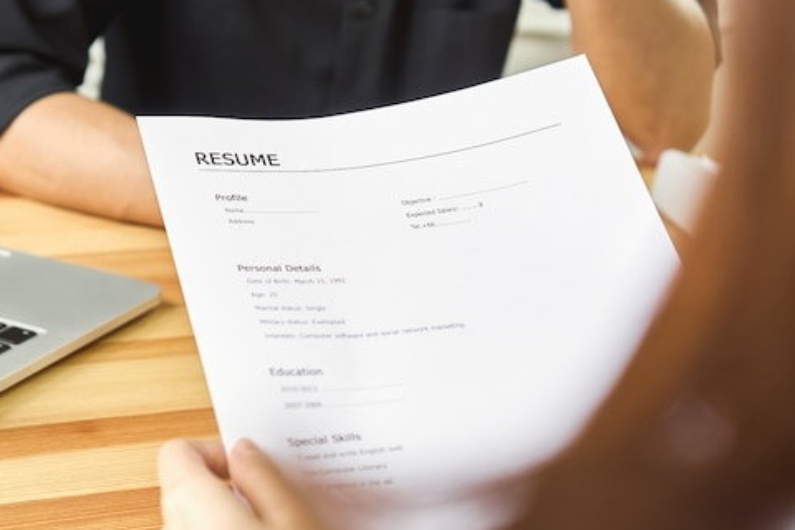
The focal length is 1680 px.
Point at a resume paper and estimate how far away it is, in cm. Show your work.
Position in the image: (413, 275)
Endpoints: (184, 295), (671, 255)
Size in the image = √((671 - 184)² + (295 - 255)²) = 489 px
Physical size ≈ 20.5 cm
Depth = focal length × physical size / size in the image = 1680 × 20.5 / 489 = 70.4 cm
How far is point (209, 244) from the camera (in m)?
0.696
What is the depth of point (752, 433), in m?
0.420
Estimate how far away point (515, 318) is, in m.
0.697
